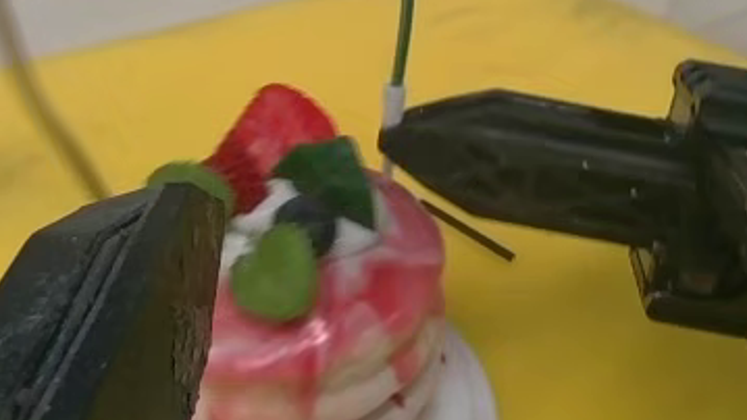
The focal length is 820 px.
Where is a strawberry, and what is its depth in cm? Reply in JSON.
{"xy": [279, 119], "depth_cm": 19.3}
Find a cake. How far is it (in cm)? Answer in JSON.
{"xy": [313, 404], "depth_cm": 17.2}
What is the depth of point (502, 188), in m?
0.197
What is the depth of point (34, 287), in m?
0.068
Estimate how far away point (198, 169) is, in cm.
18.2
